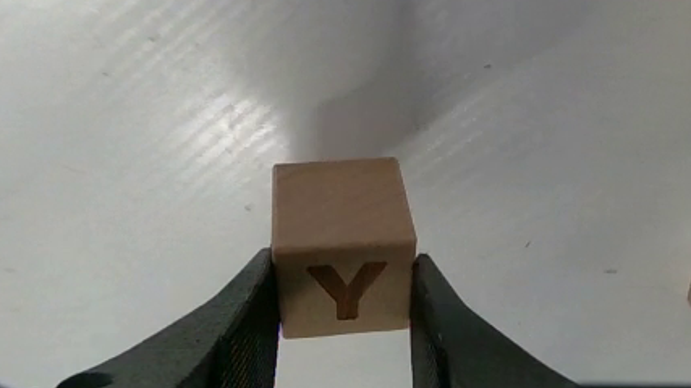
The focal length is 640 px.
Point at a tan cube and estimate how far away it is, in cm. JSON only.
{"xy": [343, 223], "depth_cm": 14.0}
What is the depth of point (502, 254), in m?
0.204
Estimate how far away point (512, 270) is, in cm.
20.8
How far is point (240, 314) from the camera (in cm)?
10.1
